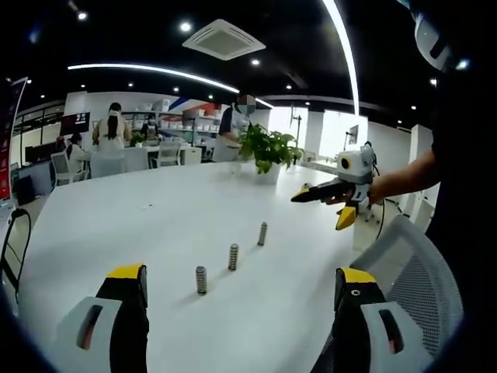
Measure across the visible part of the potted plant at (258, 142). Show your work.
Actual size ≈ 28.3 cm
Endpoints: (246, 130), (281, 164)
Size in pixels = √((281 − 246)² + (164 − 130)²) = 49 px
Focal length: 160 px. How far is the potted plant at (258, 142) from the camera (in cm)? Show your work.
Depth = focal length × actual size ÷ size in pixels = 160 × 28.3 ÷ 49 = 92.4 cm
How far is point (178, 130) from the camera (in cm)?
484.1
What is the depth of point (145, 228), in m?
0.367
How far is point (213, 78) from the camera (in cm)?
403.2
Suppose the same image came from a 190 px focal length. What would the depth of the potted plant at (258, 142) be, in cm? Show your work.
Depth = focal length × actual size ÷ size in pixels = 190 × 28.3 ÷ 49 = 109.7 cm
